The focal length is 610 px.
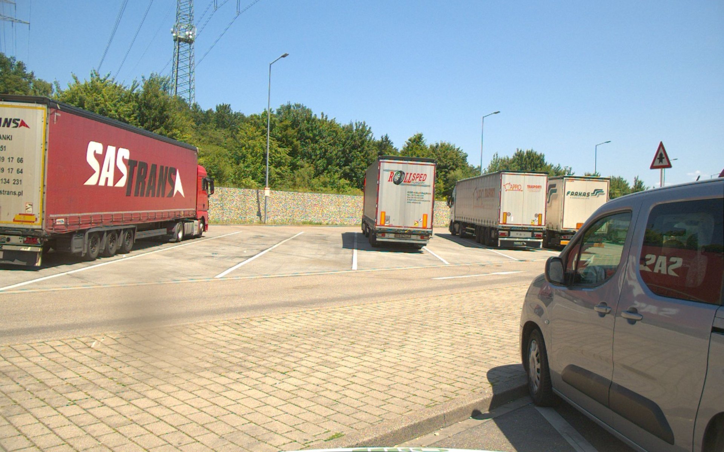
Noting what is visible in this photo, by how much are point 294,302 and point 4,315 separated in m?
4.44

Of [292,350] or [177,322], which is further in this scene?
[177,322]

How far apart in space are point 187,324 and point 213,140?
151ft

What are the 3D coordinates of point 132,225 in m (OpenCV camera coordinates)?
(-7.87, 0.09, 20.36)

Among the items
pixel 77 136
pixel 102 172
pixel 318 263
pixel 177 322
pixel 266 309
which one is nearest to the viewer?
pixel 177 322

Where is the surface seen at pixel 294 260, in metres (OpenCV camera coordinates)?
(-2.53, 1.25, 21.03)

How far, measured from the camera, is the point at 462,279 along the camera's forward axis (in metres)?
16.0

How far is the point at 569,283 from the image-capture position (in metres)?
4.61

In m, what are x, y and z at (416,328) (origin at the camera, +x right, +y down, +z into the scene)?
(0.63, 1.33, 7.96)

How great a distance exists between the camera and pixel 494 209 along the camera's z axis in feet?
108

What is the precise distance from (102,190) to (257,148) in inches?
1311

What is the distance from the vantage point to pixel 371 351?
6582mm

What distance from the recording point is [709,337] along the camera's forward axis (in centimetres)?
293

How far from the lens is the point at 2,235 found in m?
16.3

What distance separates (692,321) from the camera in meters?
3.11

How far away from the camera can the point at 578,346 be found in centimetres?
444

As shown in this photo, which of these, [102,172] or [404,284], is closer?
[404,284]

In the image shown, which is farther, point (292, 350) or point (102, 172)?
point (102, 172)

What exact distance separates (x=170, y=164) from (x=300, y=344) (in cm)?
1899

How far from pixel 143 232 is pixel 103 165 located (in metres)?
7.08

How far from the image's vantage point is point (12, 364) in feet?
18.2

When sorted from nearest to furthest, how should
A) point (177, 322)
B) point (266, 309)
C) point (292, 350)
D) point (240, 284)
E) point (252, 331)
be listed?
point (292, 350) < point (252, 331) < point (177, 322) < point (266, 309) < point (240, 284)

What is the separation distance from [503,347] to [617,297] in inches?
128
